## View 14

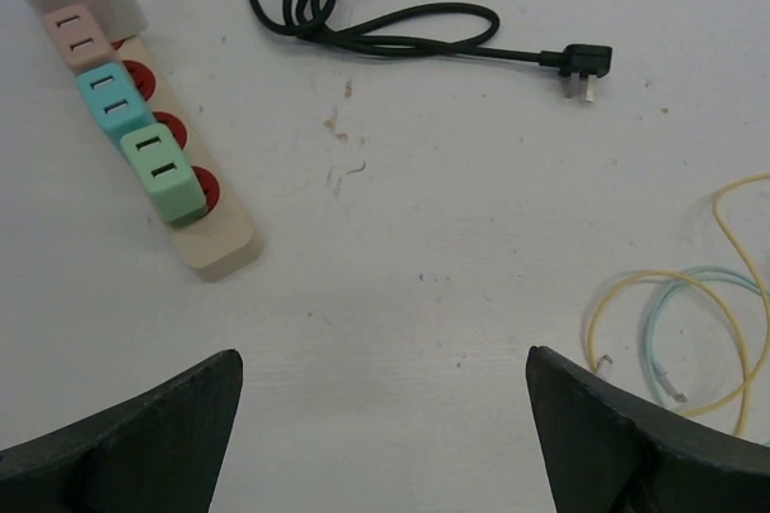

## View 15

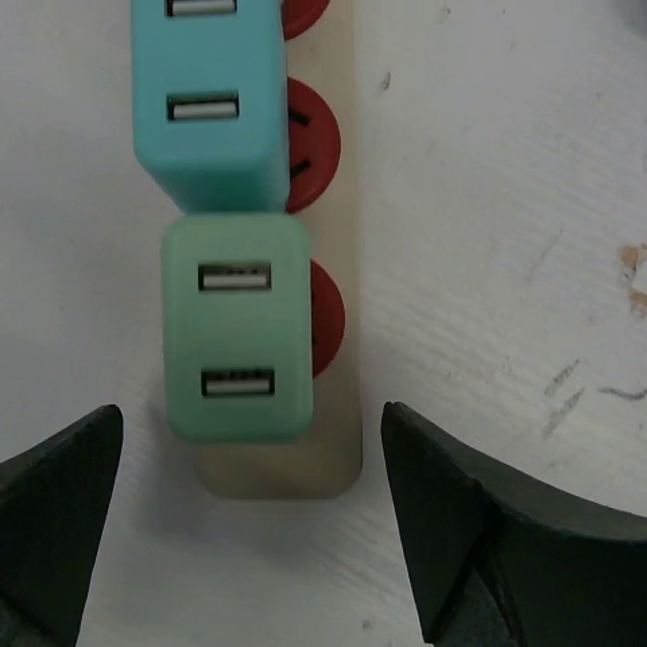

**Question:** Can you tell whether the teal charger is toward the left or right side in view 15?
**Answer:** Left

